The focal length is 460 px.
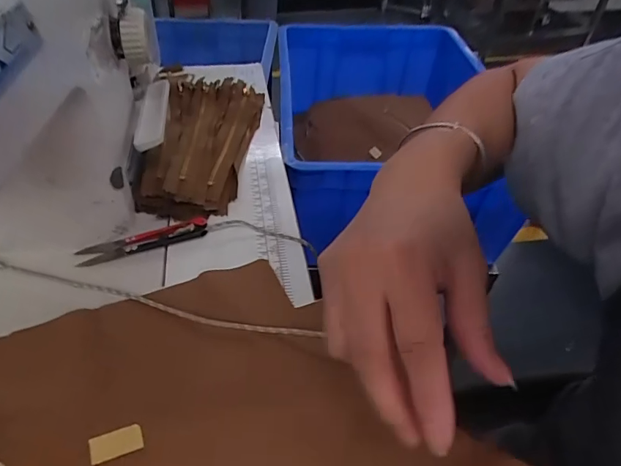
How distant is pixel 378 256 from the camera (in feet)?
0.717

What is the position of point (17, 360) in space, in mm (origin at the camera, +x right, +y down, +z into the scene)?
(-187, 82, 275)

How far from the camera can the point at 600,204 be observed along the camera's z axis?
0.281 metres

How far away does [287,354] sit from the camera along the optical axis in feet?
0.969

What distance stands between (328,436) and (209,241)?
18.2cm

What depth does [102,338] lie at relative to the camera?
0.965 ft

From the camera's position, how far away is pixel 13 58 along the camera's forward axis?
0.191 m

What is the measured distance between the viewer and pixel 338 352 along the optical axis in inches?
9.25

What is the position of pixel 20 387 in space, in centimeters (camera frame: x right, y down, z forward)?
(-17.7, 9.4, 26.2)

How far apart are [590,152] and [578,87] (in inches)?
2.00

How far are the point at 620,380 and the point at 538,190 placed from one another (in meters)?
0.136

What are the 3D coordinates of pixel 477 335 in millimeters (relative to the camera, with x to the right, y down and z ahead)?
(83, 51, 235)

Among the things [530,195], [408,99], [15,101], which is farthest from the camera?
[408,99]

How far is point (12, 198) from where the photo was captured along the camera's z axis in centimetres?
30.9

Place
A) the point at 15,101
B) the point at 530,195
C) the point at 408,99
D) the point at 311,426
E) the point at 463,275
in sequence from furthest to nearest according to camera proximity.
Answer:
the point at 408,99, the point at 530,195, the point at 311,426, the point at 463,275, the point at 15,101

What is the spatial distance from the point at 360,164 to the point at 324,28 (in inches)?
17.94

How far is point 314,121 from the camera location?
0.880m

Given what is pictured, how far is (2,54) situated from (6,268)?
0.210 meters

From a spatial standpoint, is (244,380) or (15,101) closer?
(15,101)

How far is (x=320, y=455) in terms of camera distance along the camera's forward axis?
249mm

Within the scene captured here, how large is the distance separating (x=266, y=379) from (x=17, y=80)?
21.2cm

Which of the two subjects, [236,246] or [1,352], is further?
[236,246]
